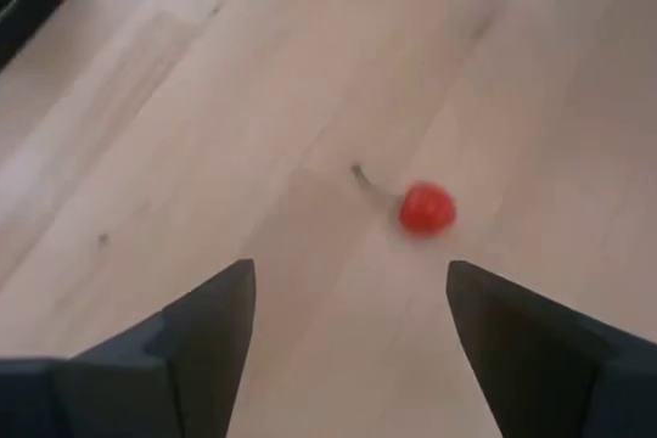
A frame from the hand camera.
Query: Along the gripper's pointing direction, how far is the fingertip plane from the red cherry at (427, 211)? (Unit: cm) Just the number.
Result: 7.2
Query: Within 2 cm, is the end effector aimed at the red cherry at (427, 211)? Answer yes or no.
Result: No
